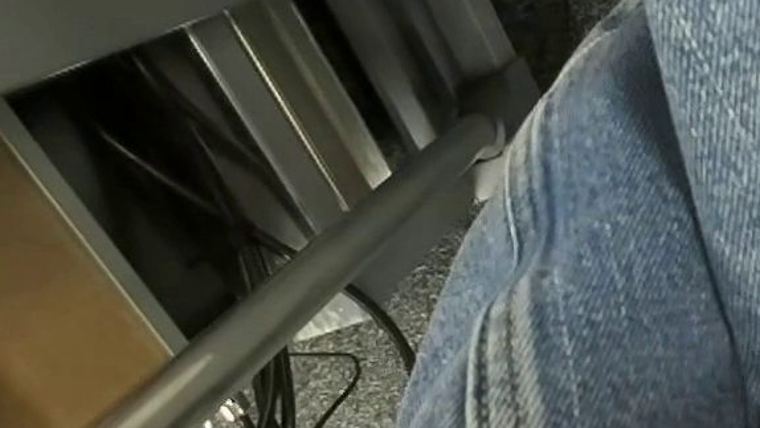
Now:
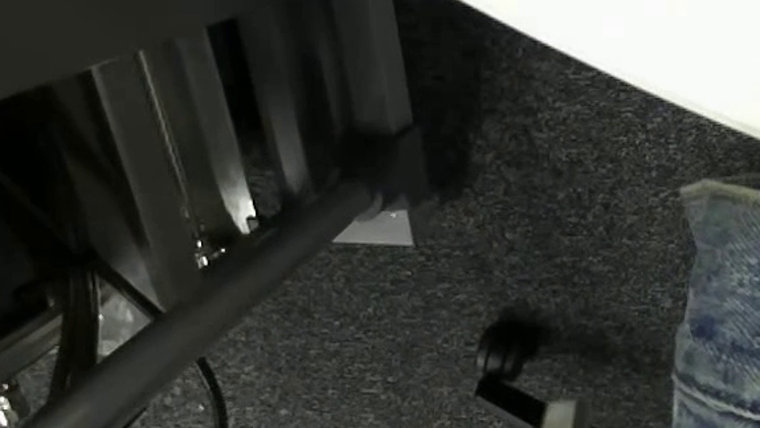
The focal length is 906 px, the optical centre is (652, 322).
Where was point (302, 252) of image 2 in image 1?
[431, 182]
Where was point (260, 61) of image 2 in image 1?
[362, 43]
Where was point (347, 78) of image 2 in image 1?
[442, 30]
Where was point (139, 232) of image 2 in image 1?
[286, 202]
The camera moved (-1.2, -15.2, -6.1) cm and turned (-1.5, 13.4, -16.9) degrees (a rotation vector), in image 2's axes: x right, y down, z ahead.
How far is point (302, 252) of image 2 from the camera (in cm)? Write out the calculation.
In image 1: (431, 182)
Lens distortion: small
With the camera's turn undone = (431, 182) rotated by (1.5, -13.4, 16.9) degrees = (251, 48)
Disparity in y = 48 - 252 = -204 px
Pixels from centre = 48 - 322 = -274 px
Depth = (focal length * move down - pixels from centre * move ahead) / disparity = (906 * (-15.2) - (-274) * (-6.1)) / (-204) = (-13771.2 - 1671.4) / (-204) = -15442.6 / (-204) = 75.7 cm
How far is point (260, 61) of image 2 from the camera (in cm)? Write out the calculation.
In image 1: (362, 43)
Lens distortion: small
With the camera's turn undone = (362, 43) rotated by (1.5, -13.4, 16.9) degrees = (217, -126)
Disparity in y = -126 - 61 = -187 px
Pixels from centre = -126 - 322 = -448 px
Depth = (focal length * move down - pixels from centre * move ahead) / disparity = (906 * (-15.2) - (-448) * (-6.1)) / (-187) = (-13771.2 - 2732.8) / (-187) = -16504 / (-187) = 88.3 cm
